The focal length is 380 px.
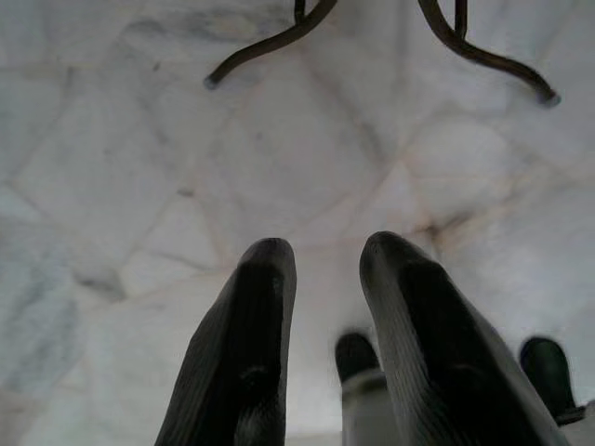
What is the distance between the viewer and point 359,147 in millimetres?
711

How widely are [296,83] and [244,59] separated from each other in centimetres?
11.9

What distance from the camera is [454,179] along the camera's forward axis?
679mm

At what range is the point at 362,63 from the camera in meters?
0.76

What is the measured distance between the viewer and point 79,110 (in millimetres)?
824

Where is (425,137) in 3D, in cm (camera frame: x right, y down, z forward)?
(23.0, -16.2, 69.6)

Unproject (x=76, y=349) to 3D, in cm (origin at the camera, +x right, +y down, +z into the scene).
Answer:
(-43.5, 24.3, 72.2)

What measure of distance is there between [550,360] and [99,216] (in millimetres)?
880

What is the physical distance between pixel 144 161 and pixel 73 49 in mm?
321

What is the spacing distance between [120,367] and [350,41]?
0.79 m

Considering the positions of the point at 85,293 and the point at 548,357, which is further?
the point at 85,293

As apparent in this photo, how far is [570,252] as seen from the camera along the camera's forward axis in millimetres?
641

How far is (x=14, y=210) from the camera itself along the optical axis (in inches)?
32.29

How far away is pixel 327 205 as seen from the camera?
699mm

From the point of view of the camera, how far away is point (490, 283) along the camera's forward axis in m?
0.65

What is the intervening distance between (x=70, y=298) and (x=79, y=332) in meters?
0.07

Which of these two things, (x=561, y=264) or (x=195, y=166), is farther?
(x=195, y=166)

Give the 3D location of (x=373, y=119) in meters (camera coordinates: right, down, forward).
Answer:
(0.137, -0.201, 0.719)

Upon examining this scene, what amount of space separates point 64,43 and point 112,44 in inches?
4.55

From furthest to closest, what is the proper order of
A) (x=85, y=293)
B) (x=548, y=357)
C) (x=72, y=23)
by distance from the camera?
(x=72, y=23)
(x=85, y=293)
(x=548, y=357)

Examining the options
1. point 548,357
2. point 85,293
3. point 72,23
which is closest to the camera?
point 548,357

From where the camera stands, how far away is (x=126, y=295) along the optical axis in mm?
726

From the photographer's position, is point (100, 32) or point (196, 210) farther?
point (100, 32)
